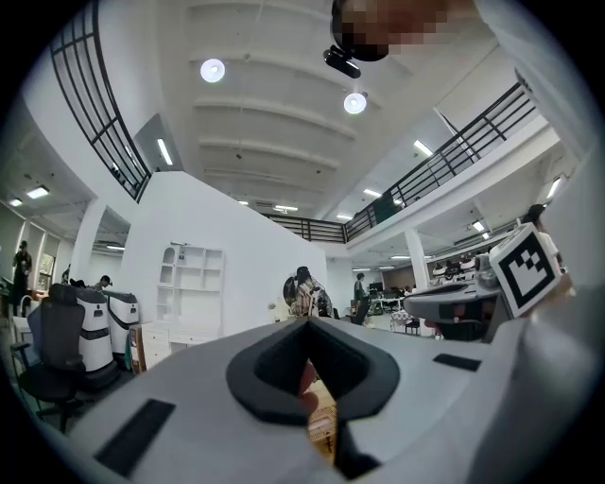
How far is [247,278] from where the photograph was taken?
2.180 metres

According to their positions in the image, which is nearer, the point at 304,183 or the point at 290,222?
the point at 290,222

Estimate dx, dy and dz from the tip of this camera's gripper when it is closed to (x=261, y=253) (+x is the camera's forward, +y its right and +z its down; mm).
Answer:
(2300, -757, 132)

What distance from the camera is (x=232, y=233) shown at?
7.618 ft

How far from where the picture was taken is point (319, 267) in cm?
276.2

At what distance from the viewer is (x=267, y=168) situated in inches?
218.06

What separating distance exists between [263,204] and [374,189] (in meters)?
5.635

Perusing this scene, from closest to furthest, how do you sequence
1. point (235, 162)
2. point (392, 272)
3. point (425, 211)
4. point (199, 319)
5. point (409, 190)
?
point (199, 319) < point (425, 211) < point (409, 190) < point (235, 162) < point (392, 272)

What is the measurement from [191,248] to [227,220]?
30.79 inches

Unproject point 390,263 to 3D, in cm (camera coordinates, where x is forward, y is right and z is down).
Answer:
(676.5, 450.5, 105.2)

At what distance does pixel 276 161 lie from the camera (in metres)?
5.227

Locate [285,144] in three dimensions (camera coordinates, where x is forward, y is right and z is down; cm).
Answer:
(464.8, -72.6, -368.0)

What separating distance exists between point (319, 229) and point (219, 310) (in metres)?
3.897

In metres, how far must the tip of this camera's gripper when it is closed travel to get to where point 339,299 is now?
5.956

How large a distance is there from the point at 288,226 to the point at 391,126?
4440 millimetres

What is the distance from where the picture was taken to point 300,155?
197.18 inches

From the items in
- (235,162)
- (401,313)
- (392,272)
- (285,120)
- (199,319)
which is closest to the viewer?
(199,319)

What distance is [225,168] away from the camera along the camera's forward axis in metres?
5.238

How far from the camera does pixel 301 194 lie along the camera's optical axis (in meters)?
7.123

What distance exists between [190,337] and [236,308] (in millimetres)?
810

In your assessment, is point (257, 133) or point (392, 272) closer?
point (257, 133)

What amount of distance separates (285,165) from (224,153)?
2471 mm

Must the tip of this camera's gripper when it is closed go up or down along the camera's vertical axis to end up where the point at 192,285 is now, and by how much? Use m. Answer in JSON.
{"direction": "down", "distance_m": 0.583}

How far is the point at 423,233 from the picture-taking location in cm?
347.2

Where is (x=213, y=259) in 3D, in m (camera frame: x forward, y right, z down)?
(2.011, -1.434, 0.257)

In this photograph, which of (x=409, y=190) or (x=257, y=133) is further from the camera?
(x=257, y=133)

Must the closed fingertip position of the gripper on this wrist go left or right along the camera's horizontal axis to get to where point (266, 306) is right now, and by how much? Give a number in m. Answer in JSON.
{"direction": "left", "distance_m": 0.625}
